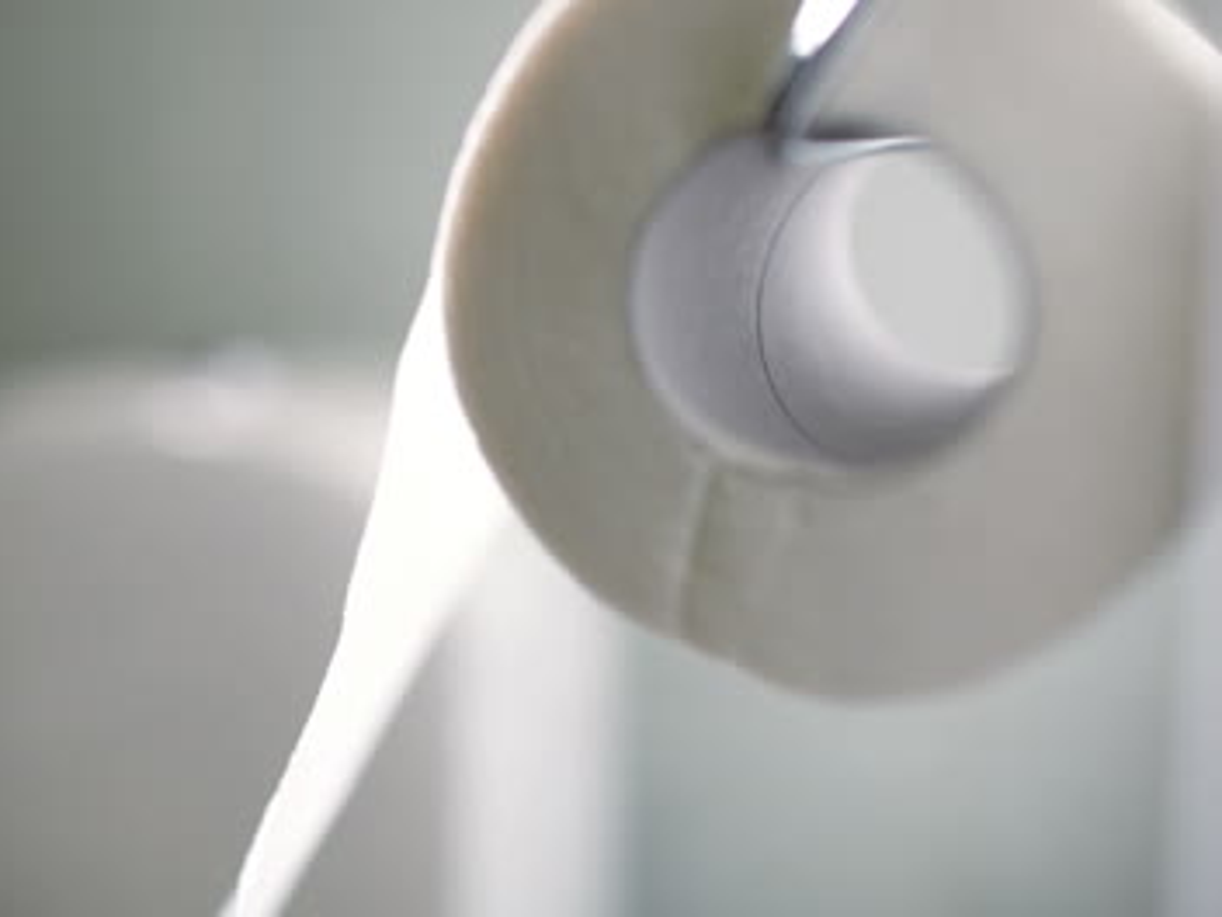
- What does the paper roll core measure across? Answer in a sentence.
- A grasp on the paper roll core requires a jaw opening of about 1.7 inches.
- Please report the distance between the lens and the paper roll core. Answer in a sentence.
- The distance between the lens and the paper roll core is 11.2 inches.
